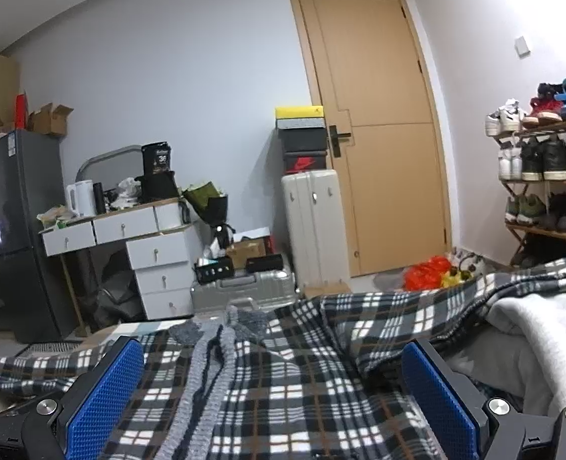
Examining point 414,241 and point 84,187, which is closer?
point 84,187

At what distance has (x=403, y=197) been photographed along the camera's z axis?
1992 mm

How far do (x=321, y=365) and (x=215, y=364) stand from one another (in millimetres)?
169

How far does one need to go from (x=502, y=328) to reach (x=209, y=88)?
1.99 m

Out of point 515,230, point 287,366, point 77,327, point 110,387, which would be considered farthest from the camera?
point 77,327

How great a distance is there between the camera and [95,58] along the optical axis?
5.661ft

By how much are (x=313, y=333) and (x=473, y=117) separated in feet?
5.87

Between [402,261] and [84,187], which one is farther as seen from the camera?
[402,261]

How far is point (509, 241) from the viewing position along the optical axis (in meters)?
1.42

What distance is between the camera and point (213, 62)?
1790 millimetres

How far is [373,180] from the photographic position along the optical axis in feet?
6.46

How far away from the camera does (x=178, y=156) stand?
6.113 ft

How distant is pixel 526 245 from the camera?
113.2 centimetres

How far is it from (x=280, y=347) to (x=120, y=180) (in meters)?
1.75

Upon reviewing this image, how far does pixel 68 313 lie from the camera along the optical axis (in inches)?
63.92

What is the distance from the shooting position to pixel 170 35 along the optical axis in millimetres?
1742

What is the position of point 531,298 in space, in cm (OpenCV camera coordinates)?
(21.9, 5.6, 20.3)

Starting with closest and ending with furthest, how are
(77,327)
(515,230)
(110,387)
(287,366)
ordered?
(110,387) → (287,366) → (515,230) → (77,327)

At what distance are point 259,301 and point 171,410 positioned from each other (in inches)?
38.14

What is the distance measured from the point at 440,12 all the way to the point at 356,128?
1088 millimetres

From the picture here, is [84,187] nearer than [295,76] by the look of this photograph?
Yes

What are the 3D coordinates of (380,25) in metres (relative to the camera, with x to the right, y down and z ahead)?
(0.705, -1.472, 1.796)

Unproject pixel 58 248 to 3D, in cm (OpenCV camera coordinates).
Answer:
(-126.3, 8.2, 140.8)
